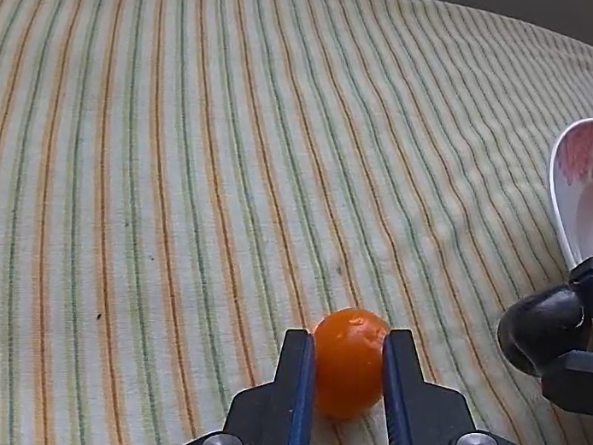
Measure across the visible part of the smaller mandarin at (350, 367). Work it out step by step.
True size ≈ 2.8 cm
Opposite edges: (350, 308), (350, 418)
Apparent size = 418 − 308 = 110 px
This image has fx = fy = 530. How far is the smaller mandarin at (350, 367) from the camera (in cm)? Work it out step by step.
Distance = focal length × true size ÷ apparent size = 530 × 2.8 ÷ 110 = 13.5 cm
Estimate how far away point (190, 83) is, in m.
0.19
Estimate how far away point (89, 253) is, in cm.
13.7
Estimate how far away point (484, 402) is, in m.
0.15
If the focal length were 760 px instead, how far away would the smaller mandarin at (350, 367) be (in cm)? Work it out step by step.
Distance = focal length × true size ÷ apparent size = 760 × 2.8 ÷ 110 = 19.3 cm
